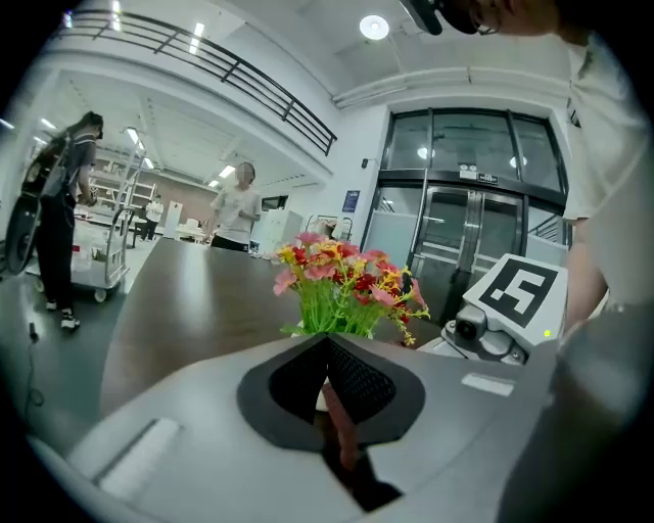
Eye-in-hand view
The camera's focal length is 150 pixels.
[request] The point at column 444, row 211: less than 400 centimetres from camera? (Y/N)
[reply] Y
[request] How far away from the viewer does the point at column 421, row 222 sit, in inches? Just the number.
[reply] 94.8
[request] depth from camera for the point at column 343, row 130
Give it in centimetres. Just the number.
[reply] 333.5
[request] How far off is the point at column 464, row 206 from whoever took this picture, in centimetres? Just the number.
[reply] 200.4
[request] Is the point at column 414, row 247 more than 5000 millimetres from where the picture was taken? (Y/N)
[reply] N
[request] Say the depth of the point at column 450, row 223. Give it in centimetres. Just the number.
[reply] 215.0
